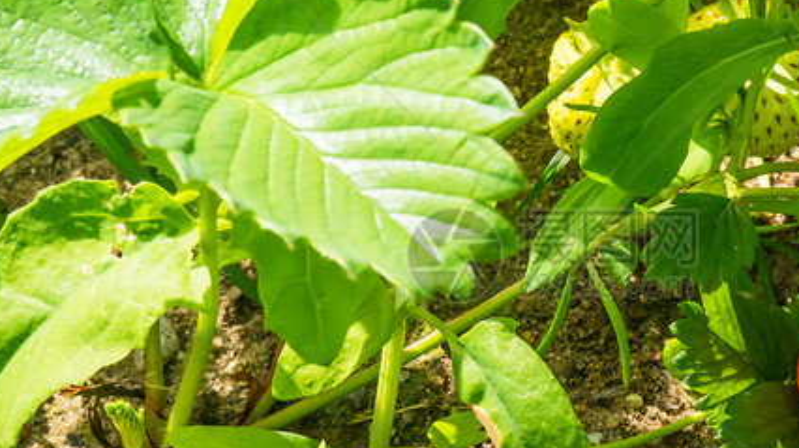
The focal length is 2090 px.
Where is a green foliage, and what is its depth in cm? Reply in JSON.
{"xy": [59, 304], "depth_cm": 32.1}
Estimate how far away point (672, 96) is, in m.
0.32
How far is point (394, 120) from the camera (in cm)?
28.1
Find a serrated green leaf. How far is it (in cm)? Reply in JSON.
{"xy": [347, 120], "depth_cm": 28.4}
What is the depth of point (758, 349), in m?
0.36
